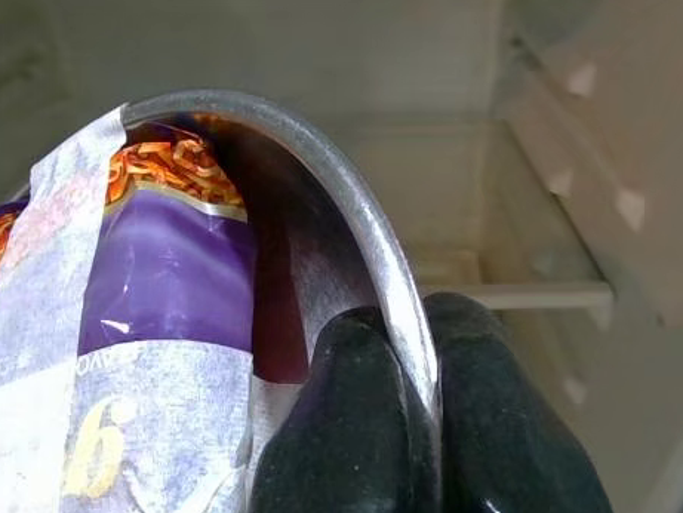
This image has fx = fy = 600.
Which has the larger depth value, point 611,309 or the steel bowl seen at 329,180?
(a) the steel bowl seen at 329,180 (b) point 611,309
b
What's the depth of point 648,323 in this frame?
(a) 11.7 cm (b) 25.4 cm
b
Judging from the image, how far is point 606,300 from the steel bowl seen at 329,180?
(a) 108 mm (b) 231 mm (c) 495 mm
b
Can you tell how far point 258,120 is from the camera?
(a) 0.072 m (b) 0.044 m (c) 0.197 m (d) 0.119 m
d
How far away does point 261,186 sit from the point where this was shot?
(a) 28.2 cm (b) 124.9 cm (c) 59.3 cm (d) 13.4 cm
d
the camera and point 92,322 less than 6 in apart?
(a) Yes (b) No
a
